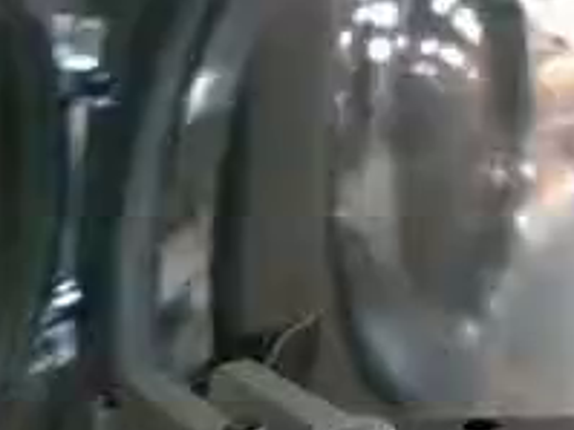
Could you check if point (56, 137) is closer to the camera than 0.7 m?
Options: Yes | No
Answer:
Yes
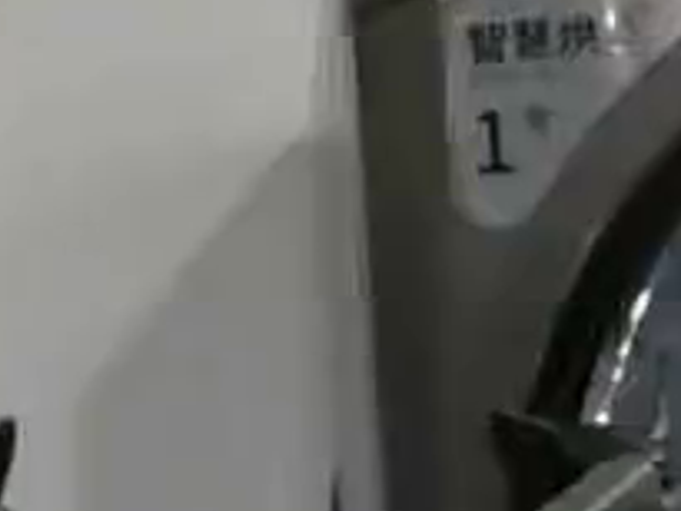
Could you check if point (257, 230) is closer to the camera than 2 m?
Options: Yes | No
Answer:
Yes
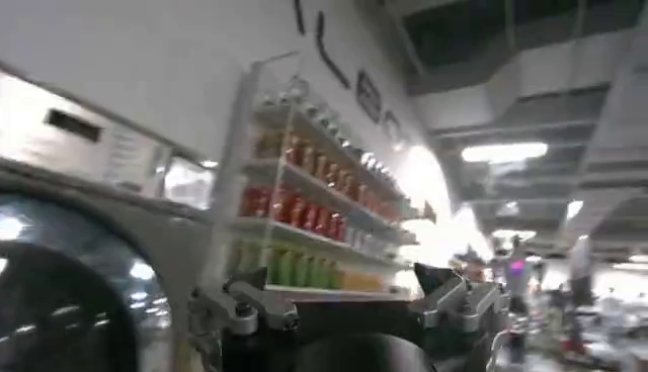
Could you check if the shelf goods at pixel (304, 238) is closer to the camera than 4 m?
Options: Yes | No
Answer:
Yes
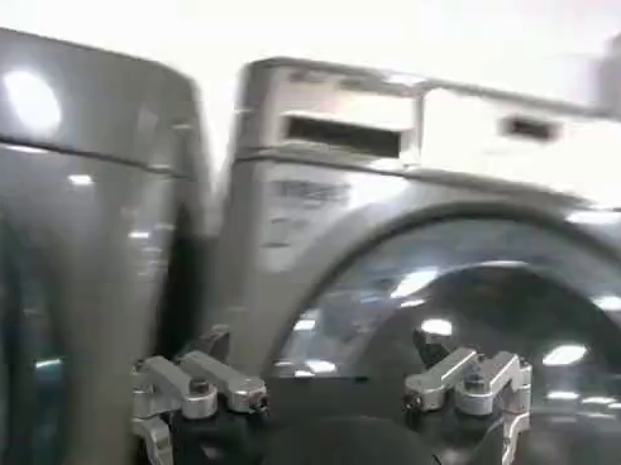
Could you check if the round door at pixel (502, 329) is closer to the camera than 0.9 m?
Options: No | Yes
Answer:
Yes
